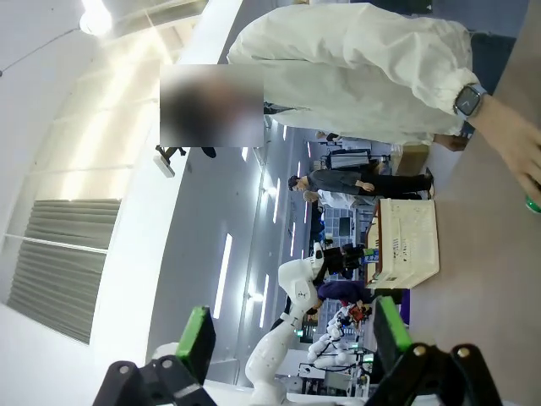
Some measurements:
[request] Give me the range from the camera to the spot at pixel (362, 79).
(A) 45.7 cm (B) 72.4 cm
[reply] (B)
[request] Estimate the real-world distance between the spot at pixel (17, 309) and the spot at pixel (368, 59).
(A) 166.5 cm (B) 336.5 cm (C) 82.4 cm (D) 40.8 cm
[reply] (B)
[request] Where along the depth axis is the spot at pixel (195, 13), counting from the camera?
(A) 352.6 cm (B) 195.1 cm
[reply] (A)
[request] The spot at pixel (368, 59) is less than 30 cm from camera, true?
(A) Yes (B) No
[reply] (B)
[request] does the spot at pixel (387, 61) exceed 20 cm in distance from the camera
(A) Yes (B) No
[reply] (A)
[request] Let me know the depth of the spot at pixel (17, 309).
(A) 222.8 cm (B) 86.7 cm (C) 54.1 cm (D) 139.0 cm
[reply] (A)
